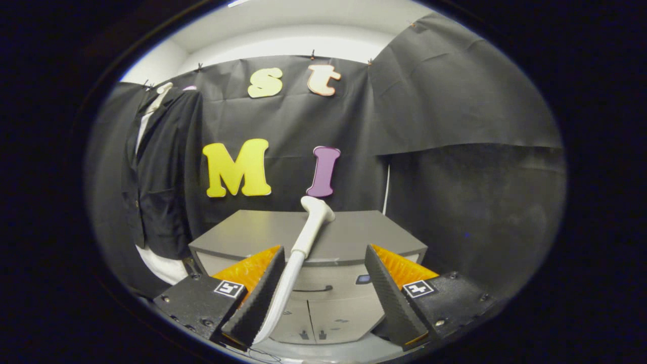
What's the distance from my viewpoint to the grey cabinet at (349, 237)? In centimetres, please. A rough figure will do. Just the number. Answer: 36
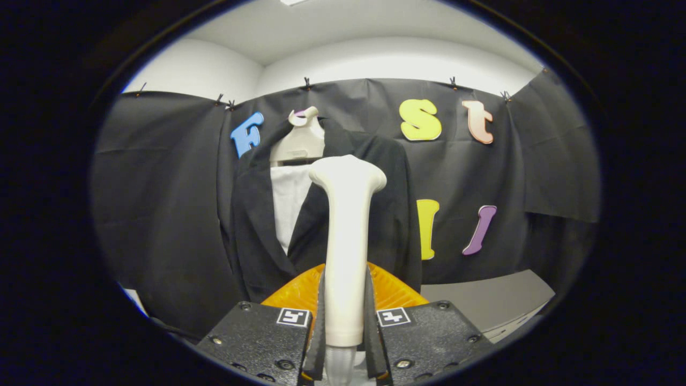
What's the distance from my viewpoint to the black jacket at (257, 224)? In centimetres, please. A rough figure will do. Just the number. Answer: 31
